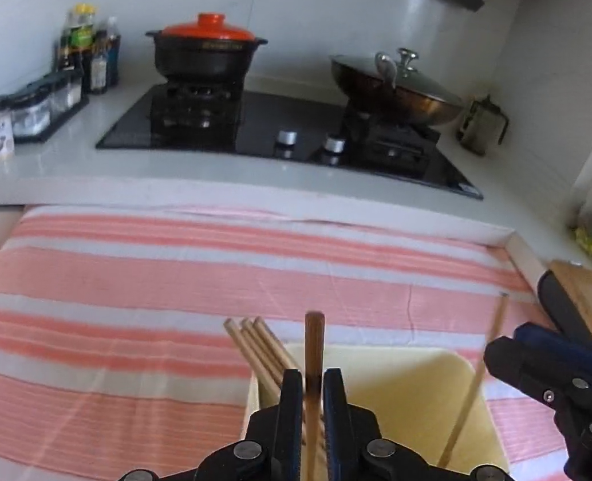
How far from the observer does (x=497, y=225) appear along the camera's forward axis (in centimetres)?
60.0

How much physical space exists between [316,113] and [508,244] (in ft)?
1.76

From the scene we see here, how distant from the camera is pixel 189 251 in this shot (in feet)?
1.45

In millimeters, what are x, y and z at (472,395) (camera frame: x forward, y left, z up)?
(211, -126, -107)

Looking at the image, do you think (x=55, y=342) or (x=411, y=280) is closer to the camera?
(x=55, y=342)

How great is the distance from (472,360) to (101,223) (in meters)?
0.53

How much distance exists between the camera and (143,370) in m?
0.30

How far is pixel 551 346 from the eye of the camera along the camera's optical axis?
4.87 inches

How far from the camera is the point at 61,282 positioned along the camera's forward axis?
1.162 ft

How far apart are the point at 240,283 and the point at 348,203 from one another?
0.722ft

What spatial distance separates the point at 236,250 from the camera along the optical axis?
461mm

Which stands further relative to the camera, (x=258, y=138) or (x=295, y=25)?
(x=295, y=25)

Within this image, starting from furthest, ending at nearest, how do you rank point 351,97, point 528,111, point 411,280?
1. point 528,111
2. point 351,97
3. point 411,280

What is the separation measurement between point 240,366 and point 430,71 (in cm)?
102.5

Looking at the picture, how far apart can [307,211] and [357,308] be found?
179mm

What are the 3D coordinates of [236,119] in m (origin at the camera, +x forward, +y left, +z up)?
(0.677, 0.119, 0.245)

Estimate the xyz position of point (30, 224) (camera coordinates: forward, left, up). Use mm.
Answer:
(418, 393, 39)

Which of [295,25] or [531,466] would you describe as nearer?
[531,466]

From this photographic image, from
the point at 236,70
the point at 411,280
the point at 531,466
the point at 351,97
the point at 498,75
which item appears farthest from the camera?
the point at 498,75

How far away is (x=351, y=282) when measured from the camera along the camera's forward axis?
1.514 ft

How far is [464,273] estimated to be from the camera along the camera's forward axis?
537 mm

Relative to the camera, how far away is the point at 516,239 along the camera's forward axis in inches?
23.73

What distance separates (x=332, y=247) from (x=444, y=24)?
0.86m
